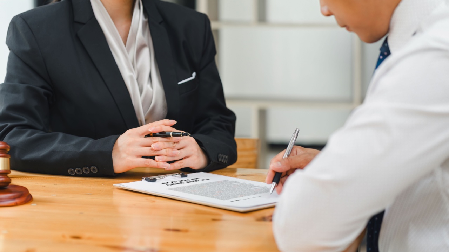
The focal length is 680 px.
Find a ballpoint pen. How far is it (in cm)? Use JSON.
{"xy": [285, 155], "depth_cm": 128.5}
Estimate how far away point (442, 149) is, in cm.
92.5
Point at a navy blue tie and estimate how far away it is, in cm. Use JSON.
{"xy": [377, 218], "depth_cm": 107.0}
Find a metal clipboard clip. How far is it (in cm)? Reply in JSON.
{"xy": [163, 176], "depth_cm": 141.6}
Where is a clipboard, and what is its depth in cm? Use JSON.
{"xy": [207, 191], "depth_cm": 127.2}
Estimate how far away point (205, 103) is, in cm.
183.8
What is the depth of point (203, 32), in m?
1.885
